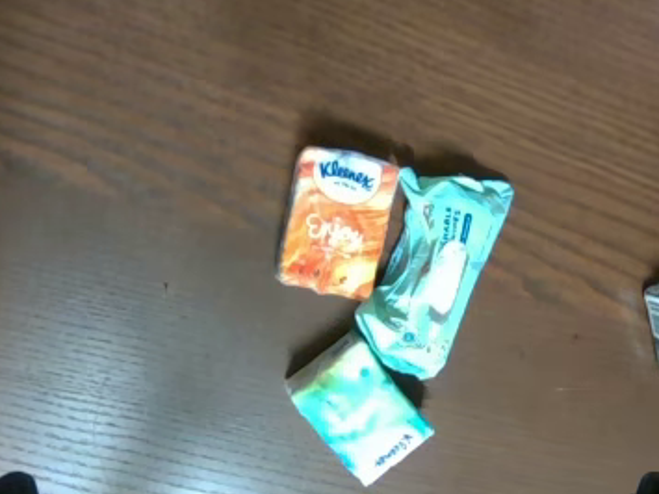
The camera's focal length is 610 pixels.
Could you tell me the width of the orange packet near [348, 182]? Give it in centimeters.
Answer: 5.1 centimeters
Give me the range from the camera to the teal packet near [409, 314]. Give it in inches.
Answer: 12.9 inches
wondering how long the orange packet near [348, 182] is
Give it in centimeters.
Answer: 7.4 centimeters
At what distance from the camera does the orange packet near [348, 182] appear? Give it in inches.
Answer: 12.2 inches
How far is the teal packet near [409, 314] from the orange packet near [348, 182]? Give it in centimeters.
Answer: 7.8 centimeters
